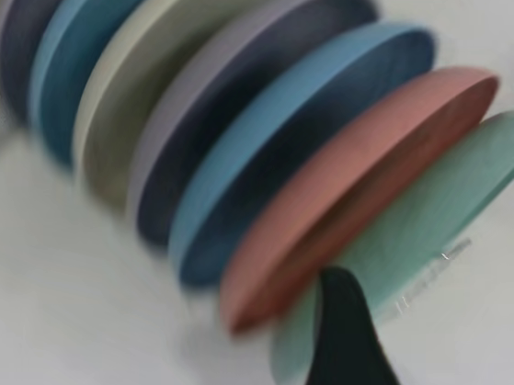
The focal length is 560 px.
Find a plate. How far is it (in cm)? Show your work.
Pixel: (206, 222)
Opposite edges: (171, 255), (401, 24)
Size in pixels = √((401 - 171)² + (255 - 24)²) = 326 px
Physical size ≈ 15.1 cm
Distance = focal length × physical size / size in pixels = 560 × 15.1 / 326 = 25.9 cm
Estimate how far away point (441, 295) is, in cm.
39.6
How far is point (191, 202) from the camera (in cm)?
25.6
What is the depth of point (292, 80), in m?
0.243
